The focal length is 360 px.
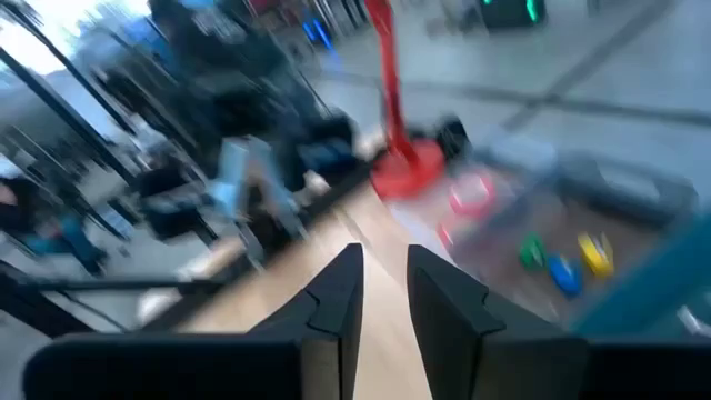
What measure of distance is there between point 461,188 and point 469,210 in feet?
0.14

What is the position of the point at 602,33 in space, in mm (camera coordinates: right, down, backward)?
(1740, -1149, -2497)

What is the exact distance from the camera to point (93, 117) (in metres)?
2.52

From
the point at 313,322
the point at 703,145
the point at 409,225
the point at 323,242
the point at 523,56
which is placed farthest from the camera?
the point at 523,56

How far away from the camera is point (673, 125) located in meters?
1.60

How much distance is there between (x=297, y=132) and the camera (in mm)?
326

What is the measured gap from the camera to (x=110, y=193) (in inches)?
74.60

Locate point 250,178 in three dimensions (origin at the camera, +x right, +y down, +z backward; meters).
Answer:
(-0.069, -0.014, -0.243)

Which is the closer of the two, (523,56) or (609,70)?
(609,70)

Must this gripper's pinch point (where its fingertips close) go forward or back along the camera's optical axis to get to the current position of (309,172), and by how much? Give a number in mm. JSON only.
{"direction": "forward", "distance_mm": 214}

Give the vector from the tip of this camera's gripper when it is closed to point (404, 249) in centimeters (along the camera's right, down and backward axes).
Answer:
(6.7, 5.8, -43.9)

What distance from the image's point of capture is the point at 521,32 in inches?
124.05

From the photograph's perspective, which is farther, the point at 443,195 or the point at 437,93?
the point at 437,93

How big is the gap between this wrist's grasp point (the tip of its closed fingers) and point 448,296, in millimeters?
36

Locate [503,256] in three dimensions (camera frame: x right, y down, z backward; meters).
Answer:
(0.184, 0.070, -0.441)

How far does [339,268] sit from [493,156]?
1.724 feet

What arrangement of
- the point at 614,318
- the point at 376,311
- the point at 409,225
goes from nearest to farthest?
the point at 614,318 < the point at 376,311 < the point at 409,225

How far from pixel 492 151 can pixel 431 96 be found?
105.19 inches

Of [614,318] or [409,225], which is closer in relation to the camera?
[614,318]

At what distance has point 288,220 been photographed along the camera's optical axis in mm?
710

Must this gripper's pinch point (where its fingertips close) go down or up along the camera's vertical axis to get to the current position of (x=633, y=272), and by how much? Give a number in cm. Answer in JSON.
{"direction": "down", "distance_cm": 4.2}

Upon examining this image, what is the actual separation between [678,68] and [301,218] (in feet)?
7.38

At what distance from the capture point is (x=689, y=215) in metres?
0.33

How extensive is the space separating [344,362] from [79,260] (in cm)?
369.6

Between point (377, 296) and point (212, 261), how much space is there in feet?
1.46

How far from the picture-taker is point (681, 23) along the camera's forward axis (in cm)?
214.8

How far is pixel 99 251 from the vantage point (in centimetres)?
306.0
